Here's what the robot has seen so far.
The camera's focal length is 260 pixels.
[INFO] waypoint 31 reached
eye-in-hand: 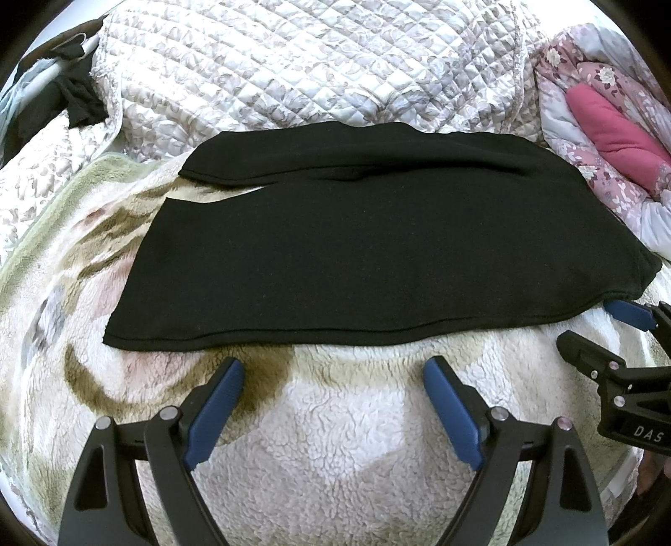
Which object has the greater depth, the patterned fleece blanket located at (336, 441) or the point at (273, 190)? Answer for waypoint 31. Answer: the point at (273, 190)
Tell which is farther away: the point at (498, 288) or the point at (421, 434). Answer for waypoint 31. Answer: the point at (498, 288)
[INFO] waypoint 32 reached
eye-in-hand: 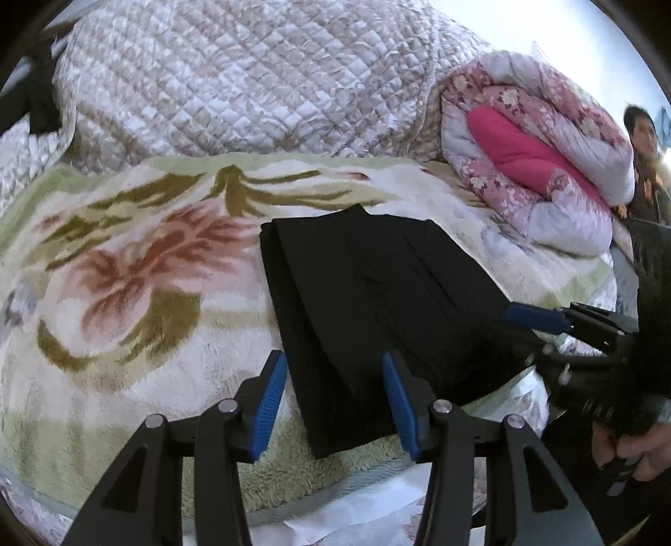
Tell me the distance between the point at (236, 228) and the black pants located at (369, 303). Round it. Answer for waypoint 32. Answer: 7 inches
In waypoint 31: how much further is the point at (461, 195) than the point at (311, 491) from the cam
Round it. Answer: 5 inches
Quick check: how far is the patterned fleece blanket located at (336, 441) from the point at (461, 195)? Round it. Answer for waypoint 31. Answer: 8 inches
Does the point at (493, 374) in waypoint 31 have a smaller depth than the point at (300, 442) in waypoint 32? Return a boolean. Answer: true
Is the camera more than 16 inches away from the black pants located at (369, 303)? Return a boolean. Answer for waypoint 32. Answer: false
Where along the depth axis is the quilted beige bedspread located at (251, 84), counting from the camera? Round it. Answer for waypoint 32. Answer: 14 inches
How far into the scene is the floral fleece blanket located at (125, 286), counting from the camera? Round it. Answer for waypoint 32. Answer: 7 inches
